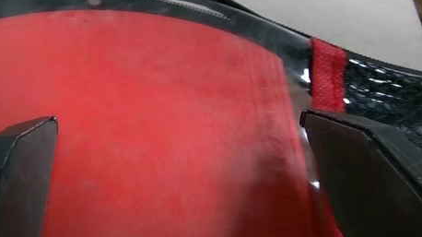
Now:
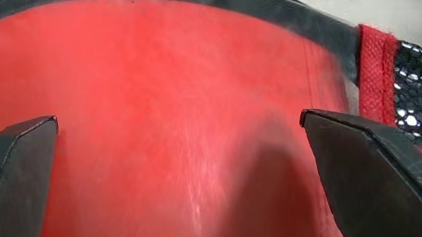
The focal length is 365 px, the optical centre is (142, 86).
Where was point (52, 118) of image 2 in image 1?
on the gripper
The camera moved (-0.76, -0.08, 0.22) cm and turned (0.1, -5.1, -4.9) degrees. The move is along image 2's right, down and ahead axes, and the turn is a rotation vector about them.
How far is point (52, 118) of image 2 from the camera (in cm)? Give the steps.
Match in image 1: it moves with the camera, so can't triangulate
Depth ≈ 10.2 cm
